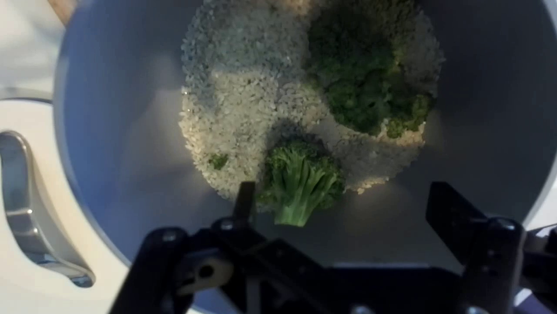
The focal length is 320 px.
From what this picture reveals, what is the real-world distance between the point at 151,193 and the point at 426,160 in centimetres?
17.9

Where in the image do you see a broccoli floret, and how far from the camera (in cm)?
(298, 188), 21.8 cm

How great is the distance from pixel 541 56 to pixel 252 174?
17.8 centimetres

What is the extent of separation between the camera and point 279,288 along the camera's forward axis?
0.275 feet

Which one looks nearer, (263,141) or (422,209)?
(422,209)

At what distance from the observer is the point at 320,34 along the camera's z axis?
0.609 ft

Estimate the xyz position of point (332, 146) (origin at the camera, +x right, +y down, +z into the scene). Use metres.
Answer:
(0.039, -0.009, 0.242)

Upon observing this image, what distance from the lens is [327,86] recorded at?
21.7 centimetres

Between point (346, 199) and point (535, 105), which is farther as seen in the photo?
point (346, 199)

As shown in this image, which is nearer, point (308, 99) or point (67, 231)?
point (308, 99)

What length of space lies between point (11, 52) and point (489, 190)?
0.312 metres

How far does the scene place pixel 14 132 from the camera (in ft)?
0.754

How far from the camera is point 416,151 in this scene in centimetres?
22.8

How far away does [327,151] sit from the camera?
24.2cm

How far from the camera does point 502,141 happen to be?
15.8cm

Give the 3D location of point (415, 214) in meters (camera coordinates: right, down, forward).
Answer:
(0.088, 0.037, 0.209)

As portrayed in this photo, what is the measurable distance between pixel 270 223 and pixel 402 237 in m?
0.094

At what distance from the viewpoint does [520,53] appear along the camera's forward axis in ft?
0.425
